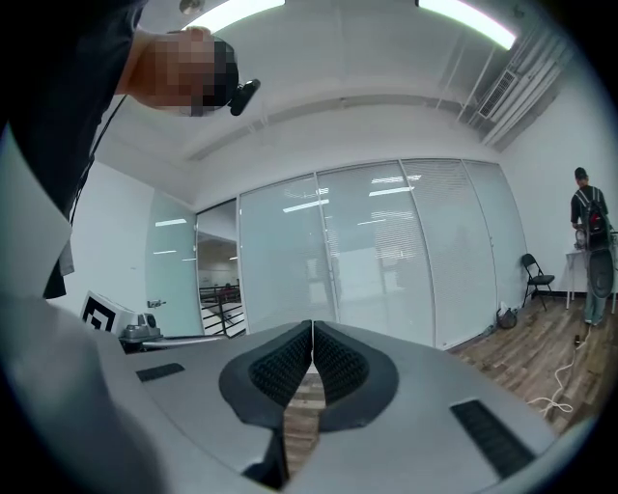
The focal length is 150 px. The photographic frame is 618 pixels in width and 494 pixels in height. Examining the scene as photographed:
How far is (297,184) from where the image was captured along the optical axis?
5.394 ft

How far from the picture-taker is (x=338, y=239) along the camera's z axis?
1.492 meters

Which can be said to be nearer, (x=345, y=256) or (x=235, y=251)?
(x=345, y=256)

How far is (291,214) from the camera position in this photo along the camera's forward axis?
1609 mm

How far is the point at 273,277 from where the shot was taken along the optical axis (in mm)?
1551

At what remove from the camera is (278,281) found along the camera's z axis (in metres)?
1.537

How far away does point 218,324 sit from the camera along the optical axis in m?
1.718

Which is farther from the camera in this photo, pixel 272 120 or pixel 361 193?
pixel 272 120

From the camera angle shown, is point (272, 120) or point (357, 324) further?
point (272, 120)

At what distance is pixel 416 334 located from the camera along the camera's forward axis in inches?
48.48

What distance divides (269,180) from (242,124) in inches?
39.16

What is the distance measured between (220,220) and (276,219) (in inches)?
34.96

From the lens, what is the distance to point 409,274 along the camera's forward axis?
4.352ft

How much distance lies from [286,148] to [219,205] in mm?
1234

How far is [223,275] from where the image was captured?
1708 millimetres

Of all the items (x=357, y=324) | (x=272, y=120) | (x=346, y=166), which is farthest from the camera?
(x=272, y=120)

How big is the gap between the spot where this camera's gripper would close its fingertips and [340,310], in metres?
1.444

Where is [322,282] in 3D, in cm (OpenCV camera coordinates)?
(9.8, 33.6, 146.2)

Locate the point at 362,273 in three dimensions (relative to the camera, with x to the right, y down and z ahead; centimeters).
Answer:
(50.5, 24.4, 141.2)

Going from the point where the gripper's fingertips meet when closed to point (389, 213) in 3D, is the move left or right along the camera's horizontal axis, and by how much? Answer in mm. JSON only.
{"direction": "right", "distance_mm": 835}

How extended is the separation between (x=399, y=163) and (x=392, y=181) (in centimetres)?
30.4

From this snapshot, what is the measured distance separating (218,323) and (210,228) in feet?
4.478

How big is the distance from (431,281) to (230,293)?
2.335 meters

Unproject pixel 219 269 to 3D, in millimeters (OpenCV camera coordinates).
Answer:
(-1229, 270, 1732)

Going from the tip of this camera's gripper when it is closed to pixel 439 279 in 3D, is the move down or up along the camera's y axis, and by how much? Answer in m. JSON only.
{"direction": "down", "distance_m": 0.268}

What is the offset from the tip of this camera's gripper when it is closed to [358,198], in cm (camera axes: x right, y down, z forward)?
(51.6, -61.5, 140.3)

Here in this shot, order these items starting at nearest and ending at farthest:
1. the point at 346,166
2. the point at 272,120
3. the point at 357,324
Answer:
the point at 357,324, the point at 346,166, the point at 272,120
